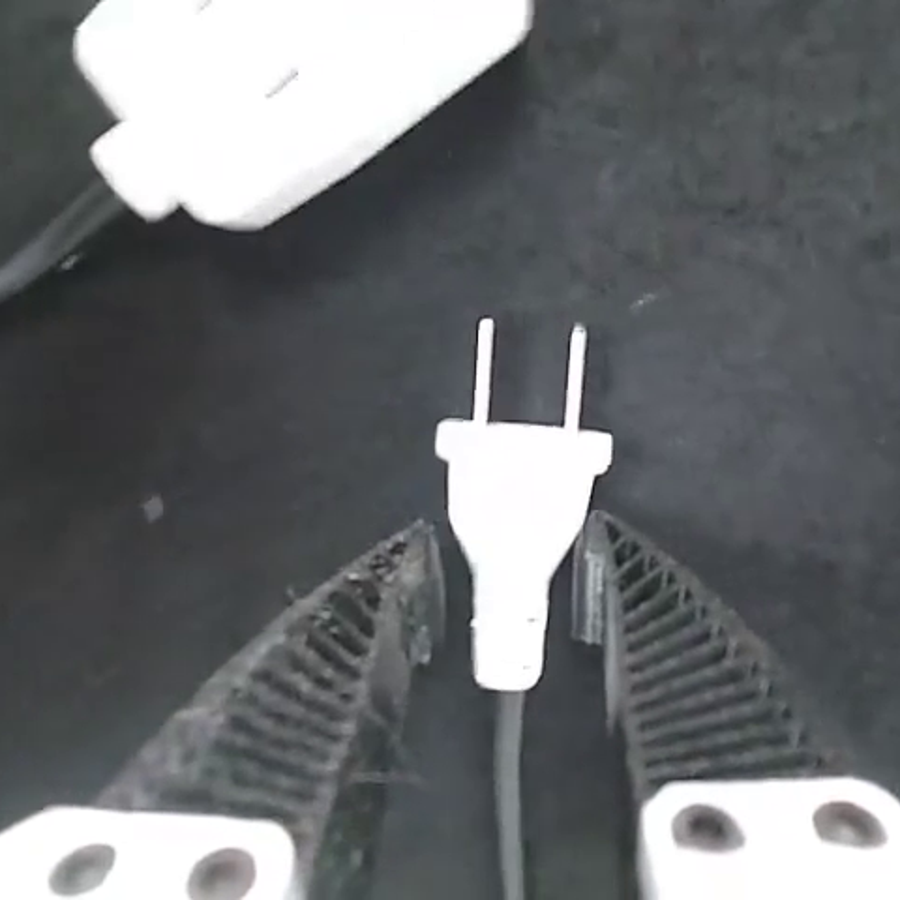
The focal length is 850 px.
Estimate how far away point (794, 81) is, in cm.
11.7
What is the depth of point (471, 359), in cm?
12.5
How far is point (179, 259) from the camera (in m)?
0.123
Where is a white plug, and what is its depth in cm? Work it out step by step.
Position in the image: (520, 479)
Opposite edges: (448, 479), (582, 523)
Size in the image = √((582 − 448)² + (523 − 479)²) = 141 px
Real size ≈ 1.9 cm
Distance = focal length × real size ÷ size in the image = 850 × 1.9 ÷ 141 = 11.5 cm
